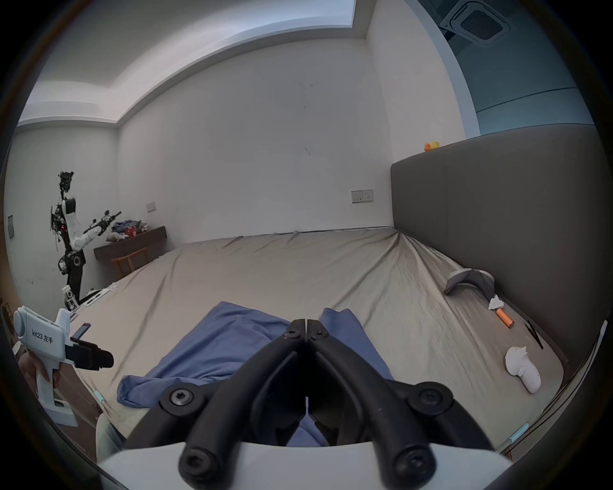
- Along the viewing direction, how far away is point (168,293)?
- 0.634 meters.
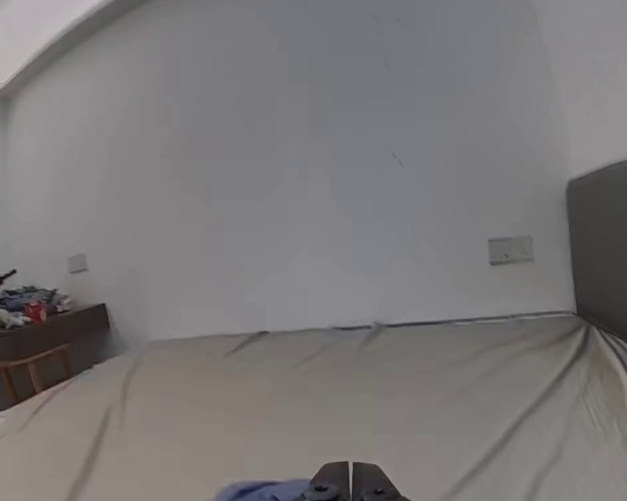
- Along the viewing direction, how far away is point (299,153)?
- 1.524 meters.
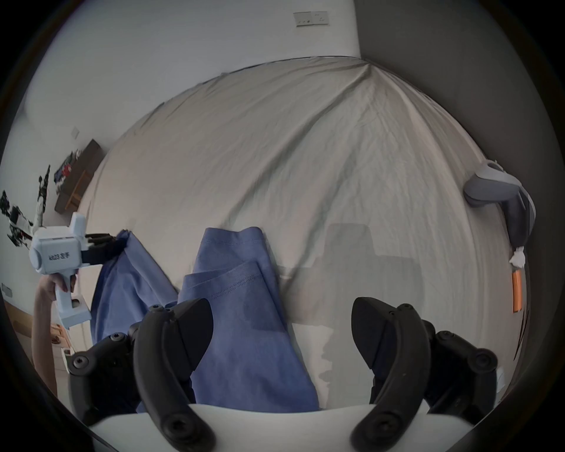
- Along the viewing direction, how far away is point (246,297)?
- 0.148 meters.
